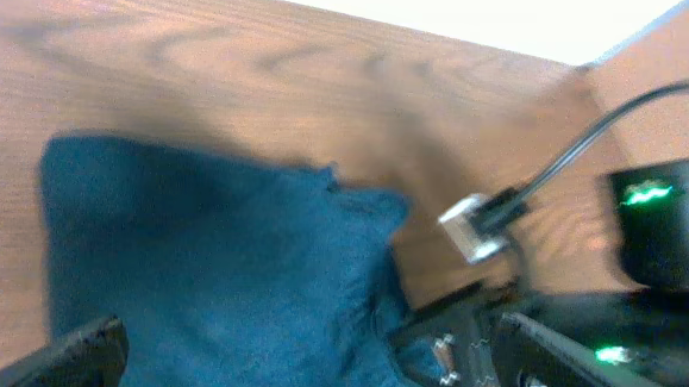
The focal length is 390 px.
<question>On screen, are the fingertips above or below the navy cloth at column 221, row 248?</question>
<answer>below</answer>
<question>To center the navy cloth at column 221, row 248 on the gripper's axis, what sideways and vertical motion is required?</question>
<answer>6.8 cm to the left; 9.1 cm down</answer>
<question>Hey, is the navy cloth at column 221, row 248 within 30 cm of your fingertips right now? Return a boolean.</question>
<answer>true</answer>
